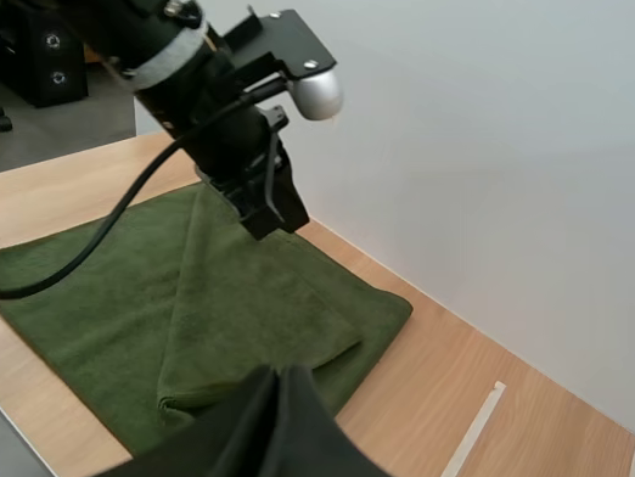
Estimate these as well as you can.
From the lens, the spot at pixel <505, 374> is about 55.8 cm away.
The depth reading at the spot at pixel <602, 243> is 46.9 cm.
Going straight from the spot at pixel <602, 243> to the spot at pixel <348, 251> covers 32.5 cm.
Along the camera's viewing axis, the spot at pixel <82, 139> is 200.0 cm out.
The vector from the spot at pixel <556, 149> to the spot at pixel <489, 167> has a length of 7.2 cm.
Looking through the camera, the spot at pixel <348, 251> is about 67.9 cm away.
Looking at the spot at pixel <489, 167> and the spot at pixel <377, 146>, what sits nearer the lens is the spot at pixel <489, 167>.
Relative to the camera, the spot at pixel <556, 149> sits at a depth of 46.3 cm.
